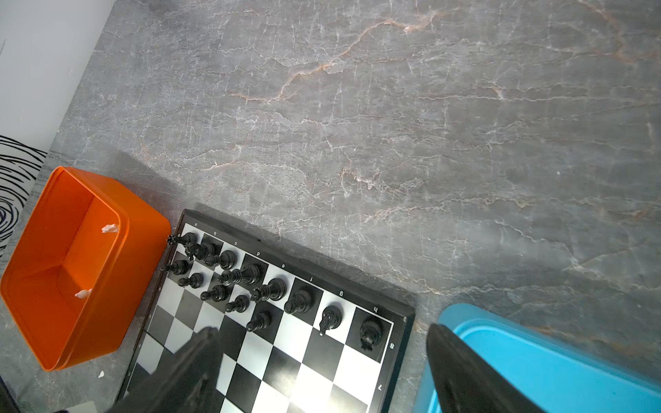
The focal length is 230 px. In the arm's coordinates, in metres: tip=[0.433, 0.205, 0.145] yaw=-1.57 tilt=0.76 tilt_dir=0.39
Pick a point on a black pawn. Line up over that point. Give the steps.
Black pawn: pixel (299, 303)
Spot straight below the gripper: (365, 297)
Gap right in the picture ≈ -0.055 m
Gap up in the picture ≈ -0.005 m
Picture right, in the arm's axes = (cos(yaw), sin(yaw)) = (cos(-1.57), sin(-1.57)) = (0.001, -1.000)
Picture up, in the arm's axes = (-sin(yaw), cos(yaw)) = (1.000, 0.001)
Move = gap right · picture right + gap up · picture up = -0.055 · (0.001, -1.000) + (-0.005) · (1.000, 0.001) = (-0.005, 0.055) m
New position = tip + move = (0.433, 0.205) + (-0.005, 0.055) = (0.428, 0.260) m
Distance to move = √((-0.005)² + 0.055²) = 0.055 m
Already lined up (within 0.02 m)? 0.055 ≥ 0.02, so no
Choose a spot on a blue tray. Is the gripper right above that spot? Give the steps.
Blue tray: pixel (568, 380)
Spot straight below the gripper: (365, 297)
Gap right in the picture ≈ 0.137 m
Gap up in the picture ≈ -0.048 m
Picture right, in the arm's axes = (cos(yaw), sin(yaw)) = (cos(-1.57), sin(-1.57)) = (0.001, -1.000)
Picture up, in the arm's axes = (-sin(yaw), cos(yaw)) = (1.000, 0.001)
Move = gap right · picture right + gap up · picture up = 0.137 · (0.001, -1.000) + (-0.048) · (1.000, 0.001) = (-0.048, -0.137) m
New position = tip + move = (0.433, 0.205) + (-0.048, -0.137) = (0.385, 0.068) m
Distance to move = √((-0.048)² + (-0.137)²) = 0.145 m
Lined up (within 0.02 m)? 0.145 ≥ 0.02, so no
